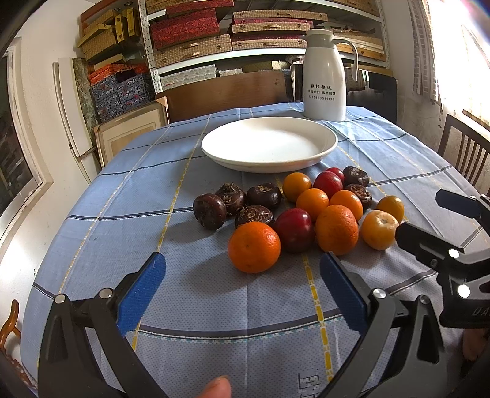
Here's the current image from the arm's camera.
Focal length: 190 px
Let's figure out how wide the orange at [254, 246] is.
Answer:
4.4 centimetres
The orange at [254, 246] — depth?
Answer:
14.6 centimetres
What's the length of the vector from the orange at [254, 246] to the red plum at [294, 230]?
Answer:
4.1 centimetres
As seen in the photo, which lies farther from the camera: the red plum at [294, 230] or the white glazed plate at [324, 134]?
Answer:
the white glazed plate
